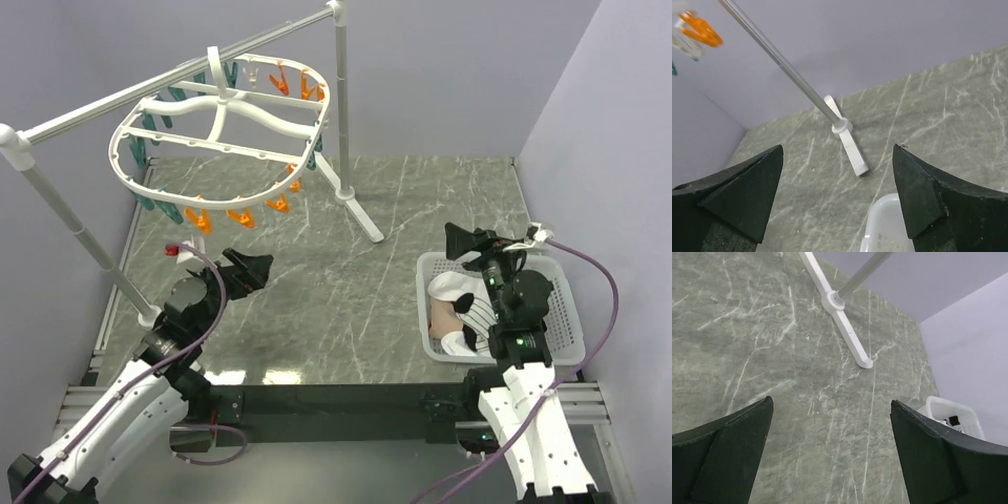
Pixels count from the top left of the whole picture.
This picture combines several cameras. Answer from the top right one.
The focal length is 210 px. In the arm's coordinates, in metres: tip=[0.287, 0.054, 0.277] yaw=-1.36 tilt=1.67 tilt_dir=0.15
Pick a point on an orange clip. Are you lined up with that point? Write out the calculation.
Orange clip: pixel (701, 29)
Where the gripper would land, going straight down: (935, 251)
Gap right in the picture ≈ -0.251 m
Gap up in the picture ≈ 0.324 m
Picture right, in the arm's axes = (cos(yaw), sin(yaw)) = (cos(-1.36), sin(-1.36)) = (0.209, -0.978)
Picture up, in the arm's axes = (-sin(yaw), cos(yaw)) = (0.978, 0.209)
Move = gap right × picture right + gap up × picture up = -0.251 × (0.209, -0.978) + 0.324 × (0.978, 0.209) = (0.264, 0.313) m
New position = tip + move = (0.287, 0.054) + (0.264, 0.313) = (0.551, 0.367) m
Length of the move = √(0.264² + 0.313²) = 0.409 m
Lined up (within 0.02 m)? 0.409 ≥ 0.02, so no
